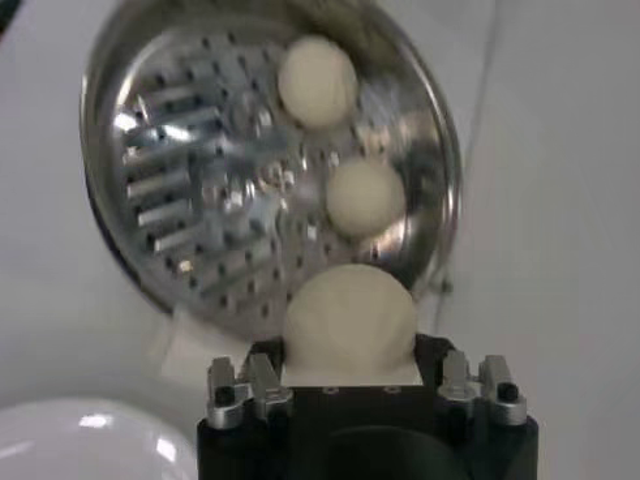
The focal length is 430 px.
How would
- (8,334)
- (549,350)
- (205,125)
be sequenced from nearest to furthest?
(205,125), (8,334), (549,350)

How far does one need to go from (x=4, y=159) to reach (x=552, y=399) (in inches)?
23.76

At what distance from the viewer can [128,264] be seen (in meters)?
0.300

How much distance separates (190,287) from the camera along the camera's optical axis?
33.8cm

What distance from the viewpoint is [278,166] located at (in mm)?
386

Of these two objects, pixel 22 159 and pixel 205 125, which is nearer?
pixel 205 125

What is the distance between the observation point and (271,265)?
0.371 metres

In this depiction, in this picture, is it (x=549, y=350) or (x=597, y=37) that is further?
(x=597, y=37)

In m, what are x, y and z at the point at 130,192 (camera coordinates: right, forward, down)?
(-0.143, 0.328, -0.036)

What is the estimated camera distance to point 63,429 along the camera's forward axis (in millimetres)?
396

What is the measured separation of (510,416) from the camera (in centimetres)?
14.4

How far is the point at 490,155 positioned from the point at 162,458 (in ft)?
1.947

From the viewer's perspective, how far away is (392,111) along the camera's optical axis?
1.368ft

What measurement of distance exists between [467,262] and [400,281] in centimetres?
29.0

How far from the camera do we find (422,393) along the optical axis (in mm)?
156

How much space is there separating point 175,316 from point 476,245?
0.465m

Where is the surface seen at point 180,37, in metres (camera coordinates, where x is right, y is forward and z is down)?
(-0.115, 0.359, -0.167)
